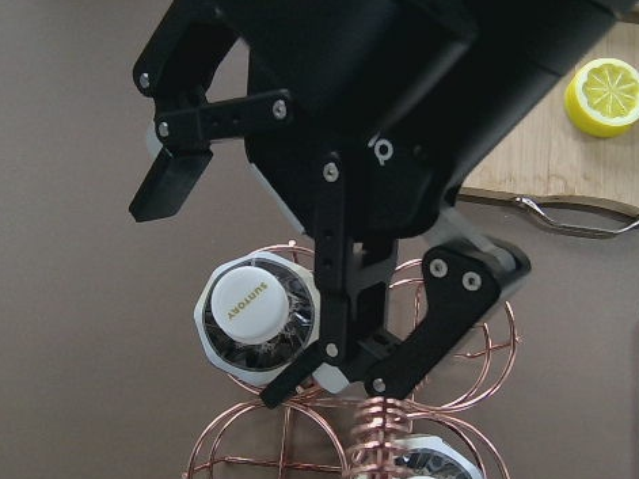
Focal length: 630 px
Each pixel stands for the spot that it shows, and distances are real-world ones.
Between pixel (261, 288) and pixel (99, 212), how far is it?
Approx. 24.3 centimetres
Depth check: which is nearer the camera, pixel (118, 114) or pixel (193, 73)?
Pixel (193, 73)
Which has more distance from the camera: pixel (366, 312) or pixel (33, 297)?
Pixel (33, 297)
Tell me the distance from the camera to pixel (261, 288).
Approx. 29.4 centimetres
